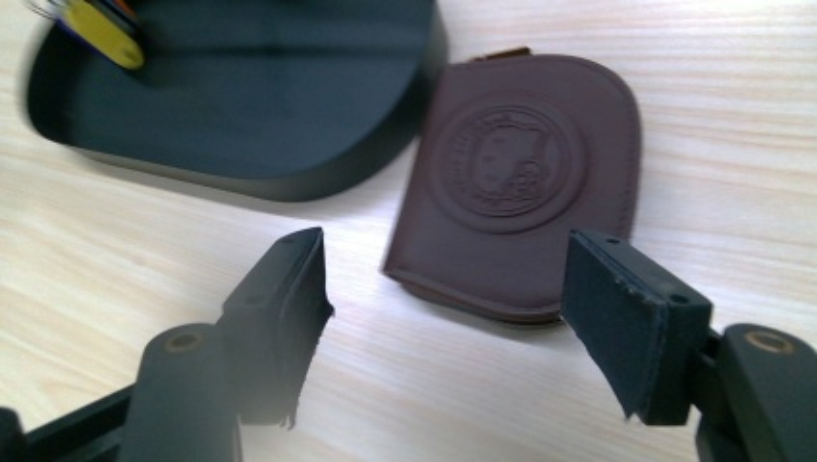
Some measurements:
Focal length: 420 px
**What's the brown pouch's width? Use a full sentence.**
The width across the brown pouch works out to 0.082m.

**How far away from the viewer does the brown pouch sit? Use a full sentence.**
The brown pouch is at a depth of 0.155m.

